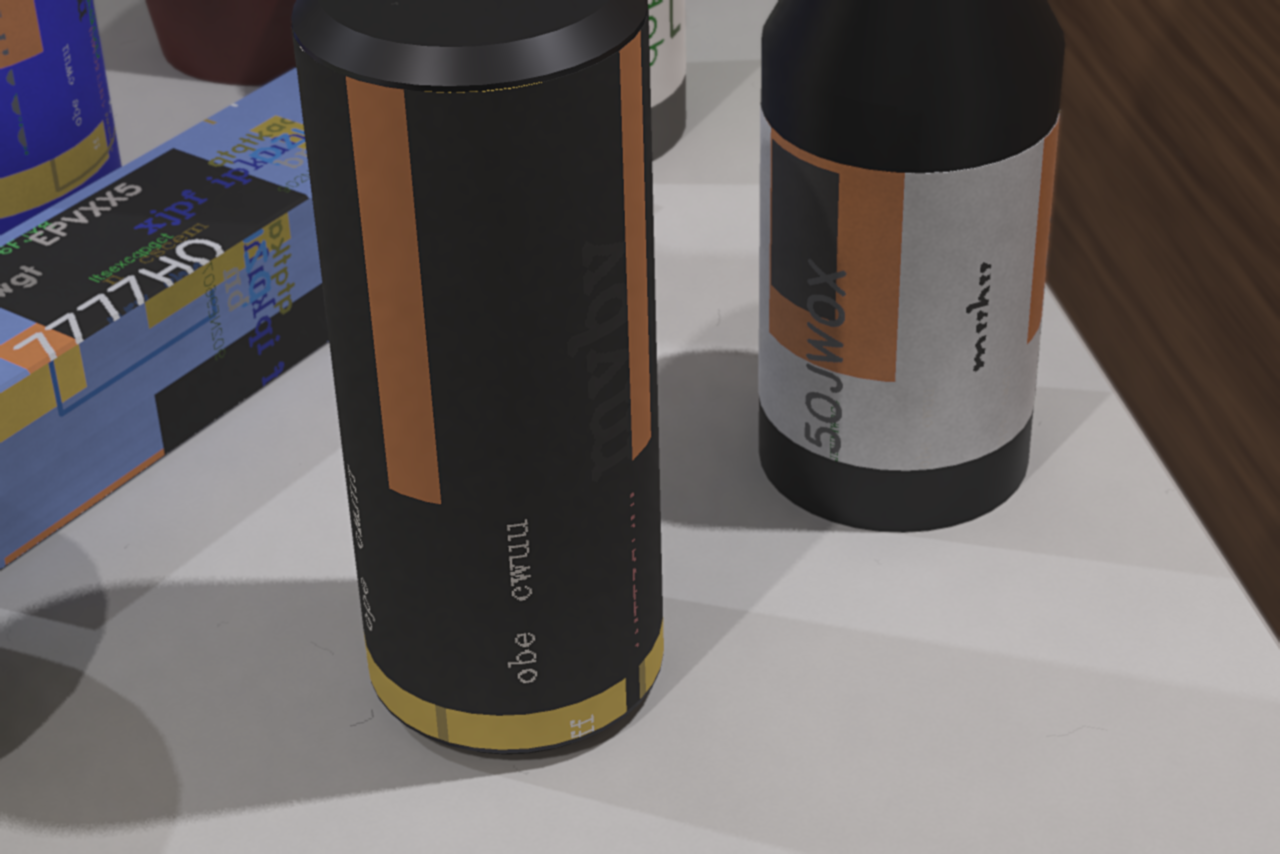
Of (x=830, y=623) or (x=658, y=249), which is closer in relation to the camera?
(x=830, y=623)

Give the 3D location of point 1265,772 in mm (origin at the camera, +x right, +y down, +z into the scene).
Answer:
(106, 58, 397)

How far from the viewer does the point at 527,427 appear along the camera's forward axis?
36.1cm

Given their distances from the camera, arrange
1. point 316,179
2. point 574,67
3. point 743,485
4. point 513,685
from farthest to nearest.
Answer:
point 743,485 → point 513,685 → point 316,179 → point 574,67

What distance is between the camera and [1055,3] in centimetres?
103.7

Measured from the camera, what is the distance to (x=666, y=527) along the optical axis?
45.6cm

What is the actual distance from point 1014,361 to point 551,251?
12.8 centimetres

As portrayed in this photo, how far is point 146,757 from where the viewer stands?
0.406 metres

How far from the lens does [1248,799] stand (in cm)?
39.1

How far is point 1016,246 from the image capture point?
424 mm

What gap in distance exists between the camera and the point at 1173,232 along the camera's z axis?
936 millimetres

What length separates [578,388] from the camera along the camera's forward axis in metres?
0.361

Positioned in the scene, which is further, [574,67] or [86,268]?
[86,268]

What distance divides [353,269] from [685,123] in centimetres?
25.0

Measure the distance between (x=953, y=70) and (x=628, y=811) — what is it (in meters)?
0.137

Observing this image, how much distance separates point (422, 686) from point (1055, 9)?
2.351 feet

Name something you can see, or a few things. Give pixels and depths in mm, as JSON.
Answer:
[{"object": "can", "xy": [493, 353], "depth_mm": 352}]

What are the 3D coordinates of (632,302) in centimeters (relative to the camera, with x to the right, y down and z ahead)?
(-0.1, -1.9, 36.3)
